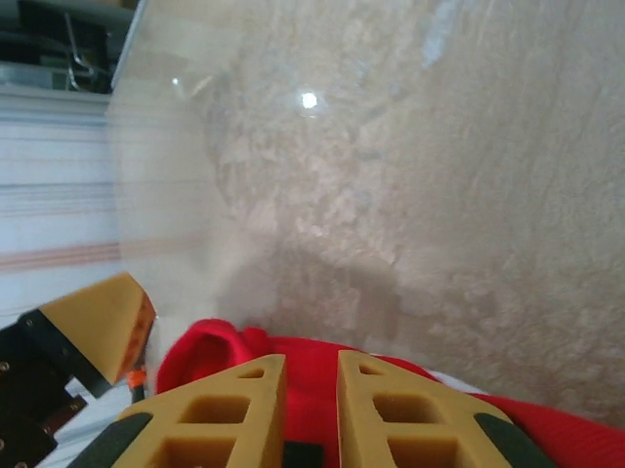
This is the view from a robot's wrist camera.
Prompt: What's the range from the camera to the spot at pixel x=566, y=120, in inches?
Response: ~2.9 inches.

Prompt: Measure the straight-line distance from the spot at pixel x=324, y=164 to the spot at pixel x=566, y=120. Report lengths in inches.
Response: ~3.2 inches.

Prompt: Depth estimate for the spot at pixel x=479, y=275, please. Report lengths in inches.
Response: ~3.7 inches.

